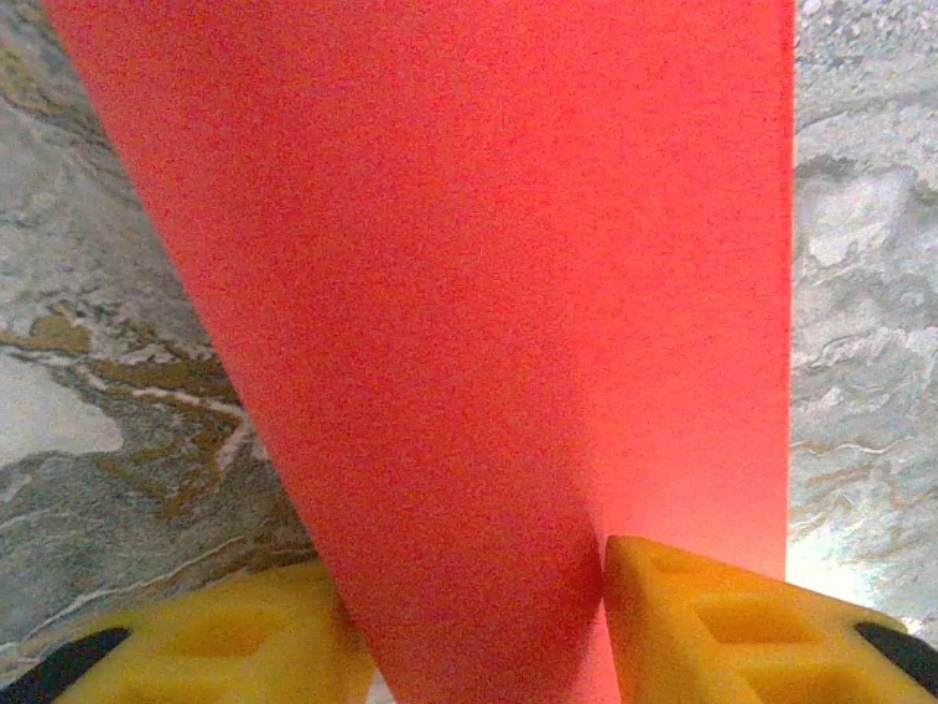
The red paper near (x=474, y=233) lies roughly 0.055m from the fingertips.
